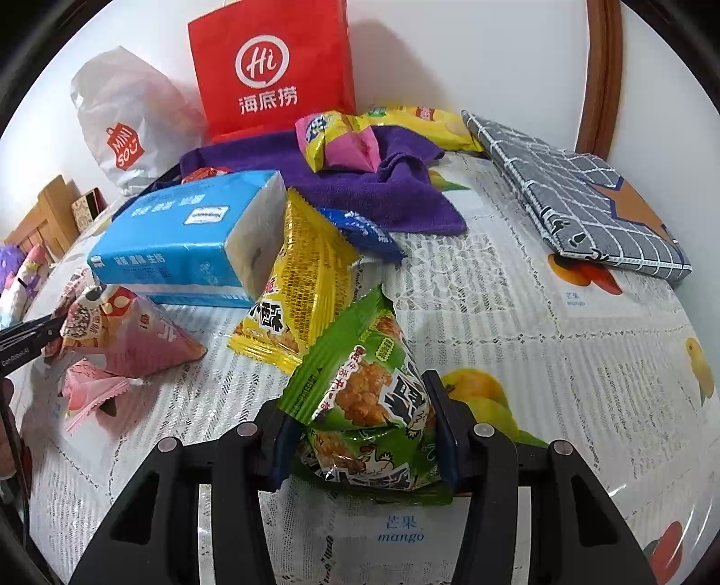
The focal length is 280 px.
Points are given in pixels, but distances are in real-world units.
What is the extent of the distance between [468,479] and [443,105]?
52.1cm

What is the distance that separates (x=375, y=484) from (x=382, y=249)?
0.124 metres

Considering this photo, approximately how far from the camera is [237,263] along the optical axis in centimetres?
13.2

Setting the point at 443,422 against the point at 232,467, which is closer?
the point at 232,467

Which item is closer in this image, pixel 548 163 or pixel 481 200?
pixel 481 200

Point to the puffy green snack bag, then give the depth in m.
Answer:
[369, 405], 0.081 m

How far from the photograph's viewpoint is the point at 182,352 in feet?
0.428

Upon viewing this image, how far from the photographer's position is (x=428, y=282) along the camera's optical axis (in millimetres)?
170

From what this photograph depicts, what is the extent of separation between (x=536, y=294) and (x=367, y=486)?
0.498 ft

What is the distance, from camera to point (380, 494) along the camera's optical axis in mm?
90

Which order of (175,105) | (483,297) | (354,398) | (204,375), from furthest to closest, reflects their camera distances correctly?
(175,105) → (483,297) → (204,375) → (354,398)

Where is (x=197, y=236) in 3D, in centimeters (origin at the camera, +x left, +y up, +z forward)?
(8.7, 3.6, 12.2)

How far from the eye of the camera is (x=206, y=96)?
0.277 metres

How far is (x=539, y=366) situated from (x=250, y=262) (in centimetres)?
17.0

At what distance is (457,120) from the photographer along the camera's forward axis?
33.7 centimetres

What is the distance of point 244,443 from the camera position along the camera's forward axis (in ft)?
0.223

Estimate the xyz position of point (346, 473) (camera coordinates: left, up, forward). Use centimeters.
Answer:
(0.7, -5.7, 8.2)

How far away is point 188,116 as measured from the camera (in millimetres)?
313
